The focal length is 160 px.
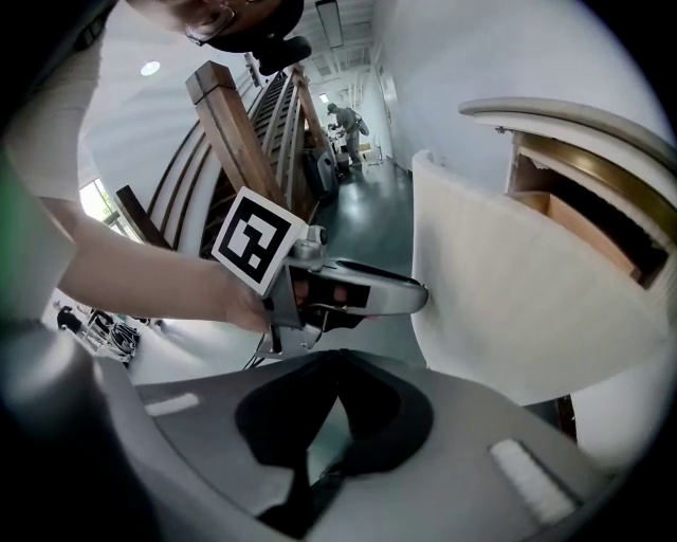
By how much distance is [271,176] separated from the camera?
0.704 metres

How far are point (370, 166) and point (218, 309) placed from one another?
12.522ft

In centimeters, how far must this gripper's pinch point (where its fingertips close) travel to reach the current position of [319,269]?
5.8

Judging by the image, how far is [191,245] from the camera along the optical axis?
54.61 inches

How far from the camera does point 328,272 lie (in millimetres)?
127

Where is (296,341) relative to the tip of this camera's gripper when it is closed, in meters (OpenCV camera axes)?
(-0.035, 0.017, 0.042)

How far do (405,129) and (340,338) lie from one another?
108.54 inches

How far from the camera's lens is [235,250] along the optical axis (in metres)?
0.116

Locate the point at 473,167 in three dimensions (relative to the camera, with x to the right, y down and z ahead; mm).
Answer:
(884, -681, 753)

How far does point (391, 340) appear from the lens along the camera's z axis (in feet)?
2.263

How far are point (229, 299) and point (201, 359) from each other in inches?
51.60

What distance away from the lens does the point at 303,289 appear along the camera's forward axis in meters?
0.136

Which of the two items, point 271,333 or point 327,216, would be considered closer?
point 271,333

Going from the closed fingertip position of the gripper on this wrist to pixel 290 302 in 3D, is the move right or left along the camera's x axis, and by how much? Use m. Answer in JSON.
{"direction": "left", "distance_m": 0.030}

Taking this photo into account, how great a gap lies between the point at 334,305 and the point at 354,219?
156.6 centimetres

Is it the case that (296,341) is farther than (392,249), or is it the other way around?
(392,249)

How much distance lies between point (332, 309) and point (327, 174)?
7.288 ft

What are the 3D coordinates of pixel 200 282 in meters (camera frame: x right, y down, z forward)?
(-0.143, 0.011, 0.134)

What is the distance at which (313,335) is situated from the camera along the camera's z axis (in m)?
0.147

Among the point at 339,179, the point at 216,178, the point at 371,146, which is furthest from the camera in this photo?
the point at 371,146

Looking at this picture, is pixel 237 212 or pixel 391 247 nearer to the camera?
pixel 237 212

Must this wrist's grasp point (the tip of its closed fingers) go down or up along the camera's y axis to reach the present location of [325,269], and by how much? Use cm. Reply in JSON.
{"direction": "up", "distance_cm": 5.5}

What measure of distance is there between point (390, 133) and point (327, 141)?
1.349 m

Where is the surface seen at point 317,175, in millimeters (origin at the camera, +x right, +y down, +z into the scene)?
(-252, -1152, 1736)

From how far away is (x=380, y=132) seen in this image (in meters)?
3.112

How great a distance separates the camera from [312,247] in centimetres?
13.8

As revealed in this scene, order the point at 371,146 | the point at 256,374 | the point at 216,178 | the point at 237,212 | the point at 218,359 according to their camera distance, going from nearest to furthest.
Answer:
the point at 256,374 < the point at 237,212 < the point at 218,359 < the point at 216,178 < the point at 371,146
